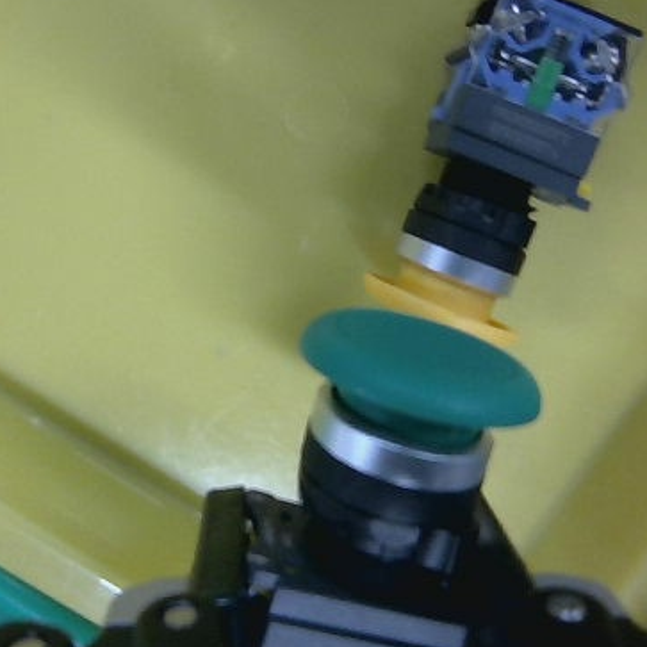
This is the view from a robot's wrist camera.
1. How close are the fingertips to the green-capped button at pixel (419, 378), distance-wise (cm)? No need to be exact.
4
